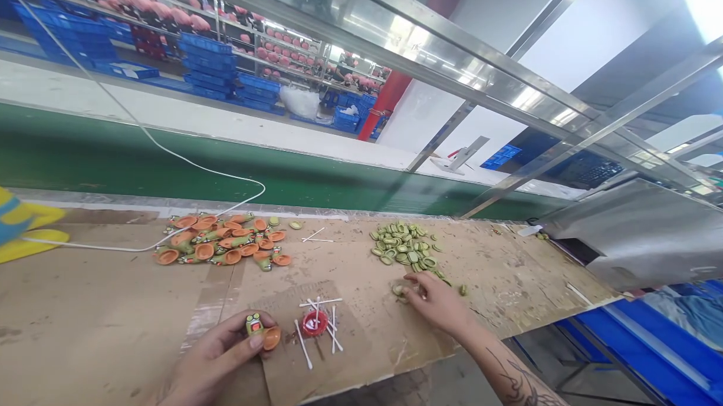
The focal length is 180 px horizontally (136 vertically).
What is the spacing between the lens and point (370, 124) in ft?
5.823

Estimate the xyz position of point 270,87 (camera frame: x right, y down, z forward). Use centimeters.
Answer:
(-135.6, -228.0, 263.6)

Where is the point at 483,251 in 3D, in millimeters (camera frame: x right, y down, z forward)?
(410, 218, 653)

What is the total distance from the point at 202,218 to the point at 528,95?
98.2 cm

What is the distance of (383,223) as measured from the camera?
1.906 ft

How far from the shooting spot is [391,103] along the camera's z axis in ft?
5.424

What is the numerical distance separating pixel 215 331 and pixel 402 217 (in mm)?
556

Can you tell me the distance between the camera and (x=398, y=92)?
5.175ft

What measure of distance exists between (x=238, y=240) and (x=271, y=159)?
0.433 meters

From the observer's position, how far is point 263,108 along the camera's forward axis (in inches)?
113.35

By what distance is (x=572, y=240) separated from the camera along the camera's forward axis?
0.940 meters

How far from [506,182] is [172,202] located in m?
0.919

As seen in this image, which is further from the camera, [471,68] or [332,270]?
[471,68]

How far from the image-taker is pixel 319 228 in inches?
18.64

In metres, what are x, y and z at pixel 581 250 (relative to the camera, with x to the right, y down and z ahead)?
(1.009, 0.288, 0.916)

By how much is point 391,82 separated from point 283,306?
193.4cm

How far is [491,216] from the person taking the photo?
143.5 cm

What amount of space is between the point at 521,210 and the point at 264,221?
1975 millimetres

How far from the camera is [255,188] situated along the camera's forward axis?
1.697 ft
